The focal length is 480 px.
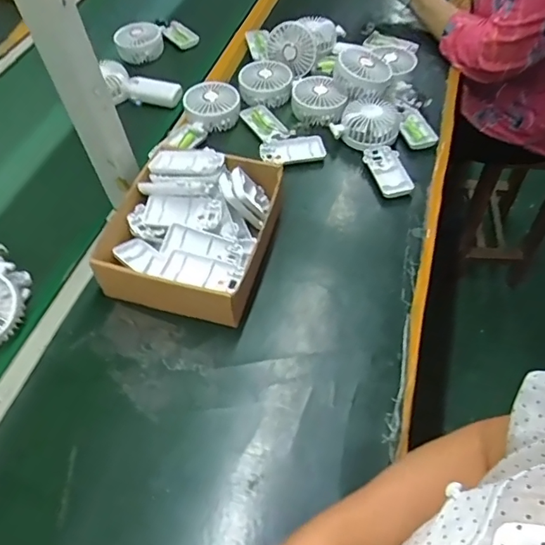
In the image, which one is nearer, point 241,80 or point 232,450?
point 232,450

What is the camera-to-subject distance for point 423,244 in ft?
2.07

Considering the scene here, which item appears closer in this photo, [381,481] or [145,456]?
[381,481]

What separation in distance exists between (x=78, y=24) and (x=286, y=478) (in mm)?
495

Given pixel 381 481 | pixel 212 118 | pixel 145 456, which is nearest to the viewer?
pixel 381 481

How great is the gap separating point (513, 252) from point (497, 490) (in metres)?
1.15

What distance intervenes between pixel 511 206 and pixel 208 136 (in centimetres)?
119.1

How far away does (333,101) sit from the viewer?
2.493 ft

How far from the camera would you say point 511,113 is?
3.063 feet

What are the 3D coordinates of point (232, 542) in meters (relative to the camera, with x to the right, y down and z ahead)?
(-0.037, 0.245, 0.436)

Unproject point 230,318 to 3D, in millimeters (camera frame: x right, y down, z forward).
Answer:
(-47, 52, 544)

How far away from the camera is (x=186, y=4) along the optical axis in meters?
1.28

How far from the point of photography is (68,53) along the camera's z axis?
487 millimetres

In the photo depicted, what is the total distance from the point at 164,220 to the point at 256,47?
1.543 feet

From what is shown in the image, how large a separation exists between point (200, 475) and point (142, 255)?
0.863ft

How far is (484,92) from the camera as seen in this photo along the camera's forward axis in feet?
3.04

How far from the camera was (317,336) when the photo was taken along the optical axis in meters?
0.55

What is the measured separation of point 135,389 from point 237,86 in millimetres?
513

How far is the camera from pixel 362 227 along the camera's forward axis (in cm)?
66.1

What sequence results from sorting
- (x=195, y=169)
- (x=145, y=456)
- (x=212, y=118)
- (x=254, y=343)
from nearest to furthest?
(x=145, y=456), (x=254, y=343), (x=195, y=169), (x=212, y=118)

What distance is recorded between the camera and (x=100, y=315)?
1.882ft

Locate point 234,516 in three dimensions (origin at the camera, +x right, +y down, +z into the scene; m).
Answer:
(-0.036, 0.228, 0.449)

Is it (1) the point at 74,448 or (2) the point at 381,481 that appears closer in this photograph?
(2) the point at 381,481
